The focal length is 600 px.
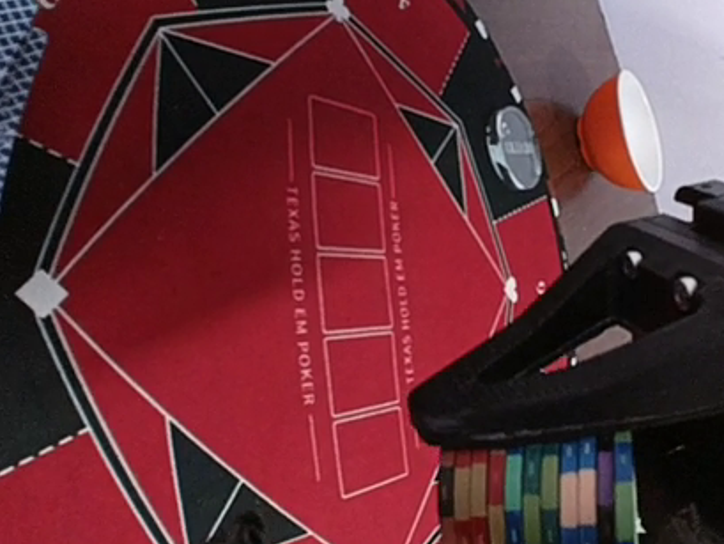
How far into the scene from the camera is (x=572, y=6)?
0.56 m

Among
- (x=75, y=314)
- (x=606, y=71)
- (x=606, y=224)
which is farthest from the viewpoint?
(x=606, y=71)

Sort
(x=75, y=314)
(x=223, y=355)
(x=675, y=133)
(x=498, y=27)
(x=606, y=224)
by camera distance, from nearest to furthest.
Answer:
(x=75, y=314) → (x=223, y=355) → (x=498, y=27) → (x=606, y=224) → (x=675, y=133)

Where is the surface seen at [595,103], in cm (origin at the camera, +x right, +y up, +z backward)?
(20.6, 15.1, -48.7)

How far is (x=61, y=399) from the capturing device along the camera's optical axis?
0.573ft

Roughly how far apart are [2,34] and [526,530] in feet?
0.59

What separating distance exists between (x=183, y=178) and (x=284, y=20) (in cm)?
9.8

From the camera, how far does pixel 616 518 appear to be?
0.09 m

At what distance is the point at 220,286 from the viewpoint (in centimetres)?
22.5

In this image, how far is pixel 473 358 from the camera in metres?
0.13

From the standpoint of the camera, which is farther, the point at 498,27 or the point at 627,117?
the point at 627,117

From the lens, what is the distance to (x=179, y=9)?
222 millimetres

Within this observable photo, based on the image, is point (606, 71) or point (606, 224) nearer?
point (606, 224)

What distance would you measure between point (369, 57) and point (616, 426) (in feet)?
0.83

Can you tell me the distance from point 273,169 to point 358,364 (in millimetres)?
96

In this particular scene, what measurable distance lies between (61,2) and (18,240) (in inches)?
3.39

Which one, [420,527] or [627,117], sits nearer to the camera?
[420,527]

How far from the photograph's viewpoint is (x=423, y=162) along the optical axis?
33.0 centimetres

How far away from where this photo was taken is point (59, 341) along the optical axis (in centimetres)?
17.7

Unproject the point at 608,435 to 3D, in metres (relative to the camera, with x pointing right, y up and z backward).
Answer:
(0.046, -0.032, -0.105)

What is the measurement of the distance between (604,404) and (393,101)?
0.24m

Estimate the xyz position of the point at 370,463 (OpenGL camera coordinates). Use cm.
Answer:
(0.3, -8.9, -26.9)

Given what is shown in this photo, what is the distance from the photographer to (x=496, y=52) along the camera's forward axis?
41.2 centimetres
